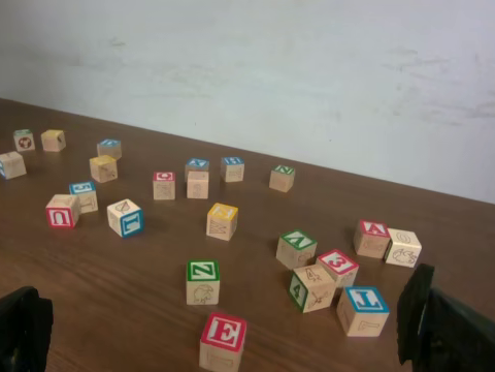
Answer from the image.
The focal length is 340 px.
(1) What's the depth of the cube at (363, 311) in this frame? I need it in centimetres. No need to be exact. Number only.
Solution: 28
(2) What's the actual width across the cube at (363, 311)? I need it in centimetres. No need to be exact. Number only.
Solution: 4
